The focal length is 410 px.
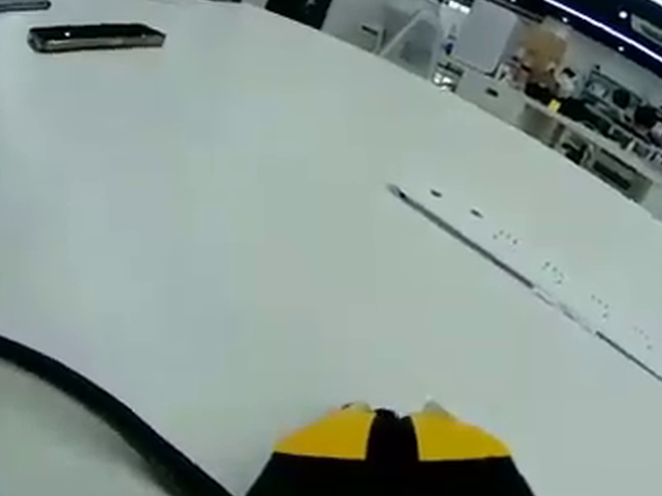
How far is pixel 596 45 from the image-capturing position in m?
4.138

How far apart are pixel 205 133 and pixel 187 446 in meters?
0.214

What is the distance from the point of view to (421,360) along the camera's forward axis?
16.1 centimetres

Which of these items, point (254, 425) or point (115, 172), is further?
point (115, 172)

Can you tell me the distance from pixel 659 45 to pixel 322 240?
6.069 meters

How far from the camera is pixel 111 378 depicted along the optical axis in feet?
0.365

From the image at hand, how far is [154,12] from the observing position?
1.878ft

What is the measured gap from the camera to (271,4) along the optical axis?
7.516ft

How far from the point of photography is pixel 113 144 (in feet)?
0.704

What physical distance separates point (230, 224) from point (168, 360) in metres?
0.085

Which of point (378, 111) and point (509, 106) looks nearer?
point (378, 111)

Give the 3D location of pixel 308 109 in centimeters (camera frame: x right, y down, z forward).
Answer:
(-2.3, -13.0, 37.4)

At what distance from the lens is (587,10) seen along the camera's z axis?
3958 mm

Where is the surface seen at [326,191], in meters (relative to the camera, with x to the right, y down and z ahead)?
(-0.003, -0.035, 0.253)

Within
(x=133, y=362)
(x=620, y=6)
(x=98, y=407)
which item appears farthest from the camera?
(x=620, y=6)

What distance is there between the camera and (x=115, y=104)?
257 millimetres

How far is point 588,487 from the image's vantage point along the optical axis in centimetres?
12.0

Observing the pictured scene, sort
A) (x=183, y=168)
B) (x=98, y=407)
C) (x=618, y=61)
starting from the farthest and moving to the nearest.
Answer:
(x=618, y=61), (x=183, y=168), (x=98, y=407)

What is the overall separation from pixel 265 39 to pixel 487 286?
571mm

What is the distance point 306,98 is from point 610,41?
18.787 feet

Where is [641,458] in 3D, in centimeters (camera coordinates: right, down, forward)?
(14.1, 10.6, 13.5)

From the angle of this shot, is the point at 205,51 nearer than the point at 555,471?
No
